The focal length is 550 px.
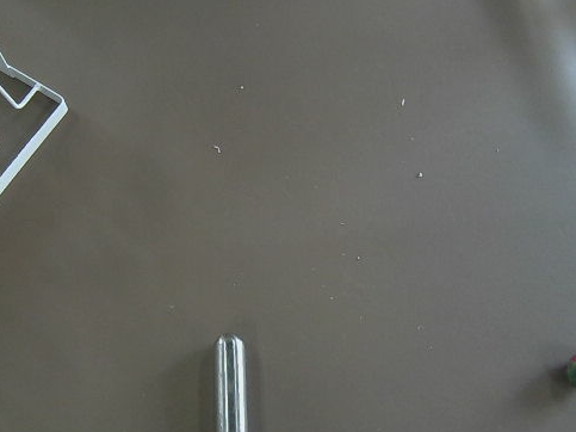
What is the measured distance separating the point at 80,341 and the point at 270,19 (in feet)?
1.079

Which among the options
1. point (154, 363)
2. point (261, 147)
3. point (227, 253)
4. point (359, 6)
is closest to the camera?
point (154, 363)

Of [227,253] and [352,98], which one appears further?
[352,98]

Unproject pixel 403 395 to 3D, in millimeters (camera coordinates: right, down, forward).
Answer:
(90, 139, 429)

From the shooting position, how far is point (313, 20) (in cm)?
52.8

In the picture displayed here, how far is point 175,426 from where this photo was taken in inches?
15.50

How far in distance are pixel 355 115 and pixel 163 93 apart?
0.557 feet

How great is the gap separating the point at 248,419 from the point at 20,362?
0.562 feet

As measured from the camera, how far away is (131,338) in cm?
40.9

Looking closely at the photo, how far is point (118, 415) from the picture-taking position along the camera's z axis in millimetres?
389

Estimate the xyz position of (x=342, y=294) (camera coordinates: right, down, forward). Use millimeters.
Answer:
(44, 63, 447)

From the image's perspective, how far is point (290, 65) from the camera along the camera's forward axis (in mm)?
509

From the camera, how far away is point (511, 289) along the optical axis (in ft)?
1.552

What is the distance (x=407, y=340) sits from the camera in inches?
17.46

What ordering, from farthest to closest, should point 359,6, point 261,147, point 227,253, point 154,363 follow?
point 359,6 → point 261,147 → point 227,253 → point 154,363

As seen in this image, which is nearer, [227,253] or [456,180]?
[227,253]

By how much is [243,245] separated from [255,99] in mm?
134

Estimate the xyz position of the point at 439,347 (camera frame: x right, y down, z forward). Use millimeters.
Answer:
(121, 106, 446)

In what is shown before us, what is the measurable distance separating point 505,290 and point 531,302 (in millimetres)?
24

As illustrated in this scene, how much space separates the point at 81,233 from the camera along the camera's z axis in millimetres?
428

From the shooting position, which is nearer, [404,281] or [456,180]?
[404,281]

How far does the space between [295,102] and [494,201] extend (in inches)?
7.71

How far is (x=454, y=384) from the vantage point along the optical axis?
0.438 m
